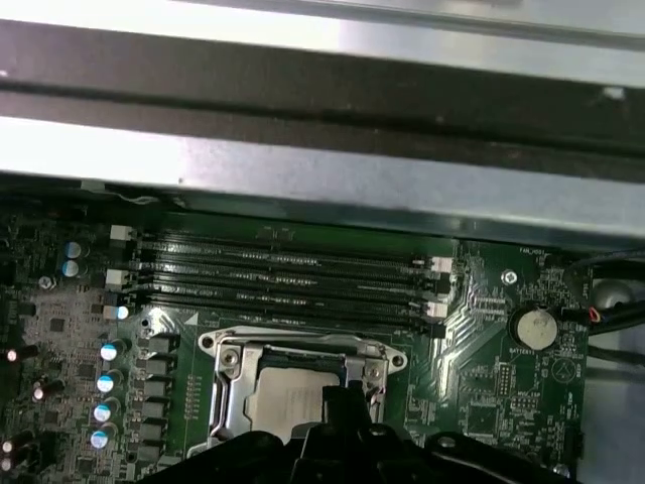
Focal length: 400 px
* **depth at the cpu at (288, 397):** 18.9 centimeters
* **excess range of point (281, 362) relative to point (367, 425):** 7.4 centimeters
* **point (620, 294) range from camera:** 21.5 centimeters
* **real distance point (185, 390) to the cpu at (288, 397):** 5.1 centimeters
